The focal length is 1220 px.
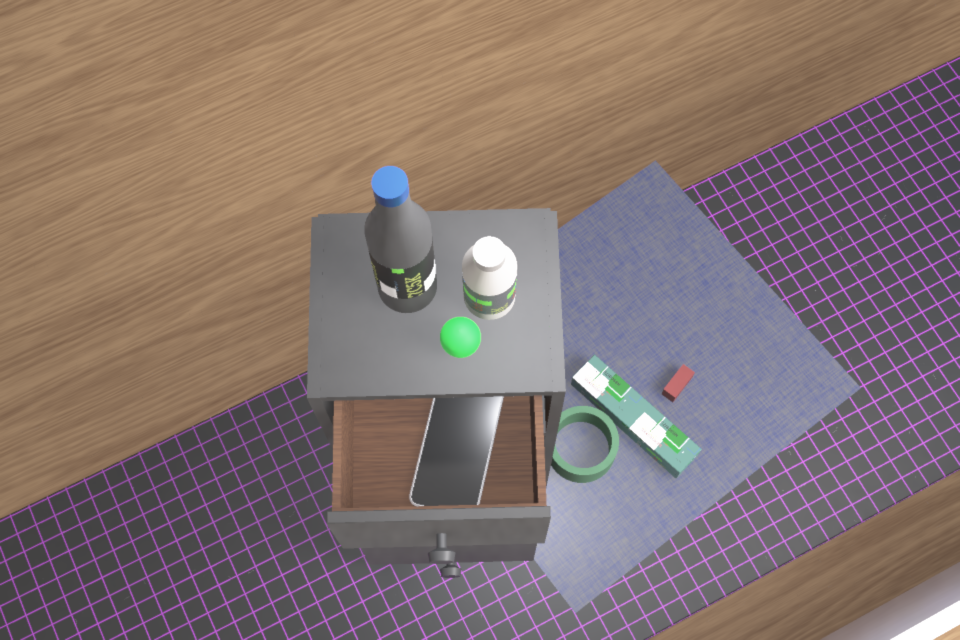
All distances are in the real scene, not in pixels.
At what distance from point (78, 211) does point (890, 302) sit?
1.616 m

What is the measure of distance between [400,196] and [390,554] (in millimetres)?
653

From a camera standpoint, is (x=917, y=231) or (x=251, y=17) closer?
(x=917, y=231)

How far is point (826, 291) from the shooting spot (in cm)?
174.3

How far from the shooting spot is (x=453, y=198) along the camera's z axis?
2.512 metres

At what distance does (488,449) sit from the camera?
1.320 meters

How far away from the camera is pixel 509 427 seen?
1.337 m

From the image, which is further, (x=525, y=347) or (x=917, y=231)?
(x=917, y=231)

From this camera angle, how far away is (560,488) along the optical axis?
5.410ft

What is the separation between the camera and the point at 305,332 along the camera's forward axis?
7.921 ft

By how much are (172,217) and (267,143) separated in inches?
9.86

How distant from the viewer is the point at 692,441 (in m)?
1.632

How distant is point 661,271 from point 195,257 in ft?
3.613

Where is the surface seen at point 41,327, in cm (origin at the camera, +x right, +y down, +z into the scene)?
(-86.8, 1.5, 242.2)

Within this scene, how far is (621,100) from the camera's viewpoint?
8.487 ft

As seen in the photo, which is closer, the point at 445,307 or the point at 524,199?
the point at 445,307

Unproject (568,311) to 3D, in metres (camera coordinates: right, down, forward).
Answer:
(0.126, -0.012, 1.736)

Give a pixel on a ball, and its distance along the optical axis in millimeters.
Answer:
(460,337), 1168 millimeters

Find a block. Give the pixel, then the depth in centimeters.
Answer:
[678,383], 167.2 centimeters
